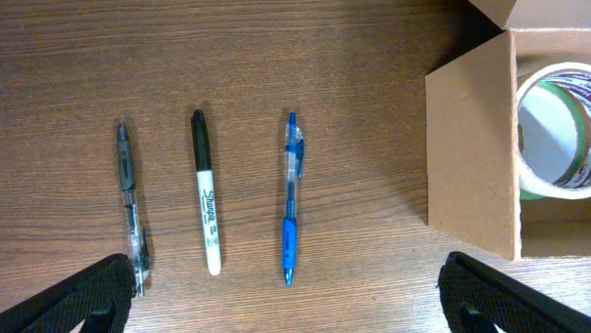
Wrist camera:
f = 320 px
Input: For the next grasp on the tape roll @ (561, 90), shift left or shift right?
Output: right
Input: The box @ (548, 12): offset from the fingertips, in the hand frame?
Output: right by 148mm; up by 68mm; forward by 128mm
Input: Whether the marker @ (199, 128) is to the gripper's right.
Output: no
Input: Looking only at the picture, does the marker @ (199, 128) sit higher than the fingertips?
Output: yes
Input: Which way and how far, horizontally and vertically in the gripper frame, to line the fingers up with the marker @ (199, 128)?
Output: left by 76mm; down by 20mm
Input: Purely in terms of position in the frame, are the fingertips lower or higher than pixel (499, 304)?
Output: higher
